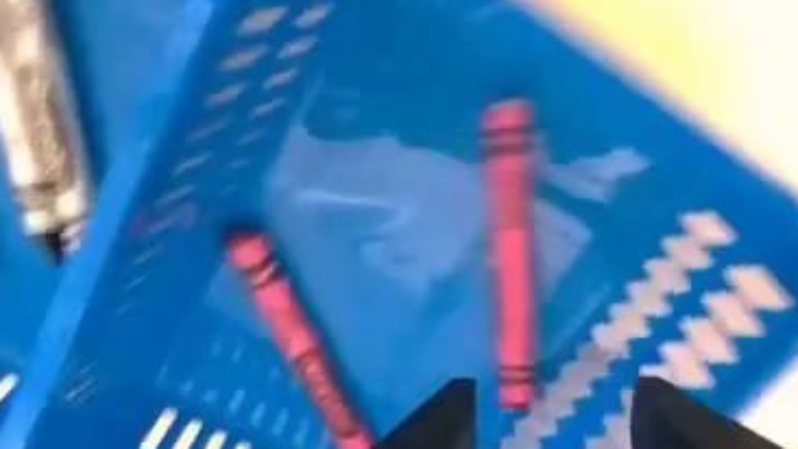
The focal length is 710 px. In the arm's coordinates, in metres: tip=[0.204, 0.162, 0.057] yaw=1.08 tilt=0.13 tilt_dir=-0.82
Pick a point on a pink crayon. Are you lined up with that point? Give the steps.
Pink crayon: at (506, 123)
Going straight down, the gripper lands at: (552, 229)
Offset right in the picture ≈ -0.011 m
Offset up in the picture ≈ 0.026 m
Picture right, in the arm's axes = (cos(yaw), sin(yaw)) = (cos(1.08), sin(1.08)) = (0.471, 0.882)
Picture up, in the arm's axes = (-sin(yaw), cos(yaw)) = (-0.882, 0.471)
Move = offset right × picture right + offset up × picture up = -0.011 × (0.471, 0.882) + 0.026 × (-0.882, 0.471) = (-0.028, 0.003) m
New position = tip + move = (0.204, 0.162) + (-0.028, 0.003) = (0.176, 0.165) m
Length of the move = √((-0.028)² + 0.003²) = 0.028 m
Lined up (within 0.02 m)? 0.028 ≥ 0.02, so no
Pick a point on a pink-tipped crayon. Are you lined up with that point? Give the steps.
Pink-tipped crayon: at (254, 262)
Going straight down, the gripper lands at: (552, 229)
Offset right in the picture ≈ -0.072 m
Offset up in the picture ≈ -0.008 m
Picture right, in the arm's axes = (cos(yaw), sin(yaw)) = (cos(1.08), sin(1.08)) = (0.471, 0.882)
Picture up, in the arm's axes = (-sin(yaw), cos(yaw)) = (-0.882, 0.471)
Move = offset right × picture right + offset up × picture up = -0.072 × (0.471, 0.882) + (-0.008) × (-0.882, 0.471) = (-0.027, -0.067) m
New position = tip + move = (0.204, 0.162) + (-0.027, -0.067) = (0.177, 0.095) m
Length of the move = √((-0.027)² + (-0.067)²) = 0.072 m
Lined up (within 0.02 m)? 0.072 ≥ 0.02, so no
